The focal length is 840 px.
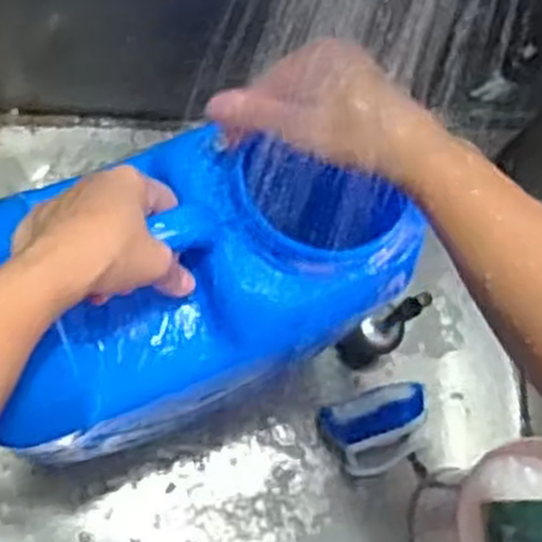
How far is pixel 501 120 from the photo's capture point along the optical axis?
32.67 inches

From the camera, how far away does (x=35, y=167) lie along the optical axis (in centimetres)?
93.5

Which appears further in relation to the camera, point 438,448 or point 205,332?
point 438,448

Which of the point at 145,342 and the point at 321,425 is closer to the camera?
the point at 145,342

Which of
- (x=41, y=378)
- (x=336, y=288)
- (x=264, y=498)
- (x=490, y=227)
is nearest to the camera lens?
(x=490, y=227)

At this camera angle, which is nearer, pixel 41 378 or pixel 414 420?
pixel 41 378

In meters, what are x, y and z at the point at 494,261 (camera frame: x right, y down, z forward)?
(0.109, -0.006, 0.437)

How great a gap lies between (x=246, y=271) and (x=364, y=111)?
0.13 meters

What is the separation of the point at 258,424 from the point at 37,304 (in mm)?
528

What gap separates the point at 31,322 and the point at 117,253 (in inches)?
2.39

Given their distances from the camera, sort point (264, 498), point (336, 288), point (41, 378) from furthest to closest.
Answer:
1. point (264, 498)
2. point (336, 288)
3. point (41, 378)

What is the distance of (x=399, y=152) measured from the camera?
1.521 feet

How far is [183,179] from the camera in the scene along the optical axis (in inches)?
21.76

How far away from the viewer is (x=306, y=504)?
35.26 inches

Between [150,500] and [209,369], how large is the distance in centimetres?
36.3

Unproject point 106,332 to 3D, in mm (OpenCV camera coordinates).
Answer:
(-105, 40, 537)

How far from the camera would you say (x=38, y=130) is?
935mm

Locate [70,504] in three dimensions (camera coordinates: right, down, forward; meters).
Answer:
(-0.201, 0.233, 0.852)

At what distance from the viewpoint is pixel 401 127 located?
46.4 centimetres

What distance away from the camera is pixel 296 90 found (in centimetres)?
47.1

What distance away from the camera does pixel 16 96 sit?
93.7 cm

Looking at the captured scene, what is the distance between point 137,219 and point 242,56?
341 millimetres
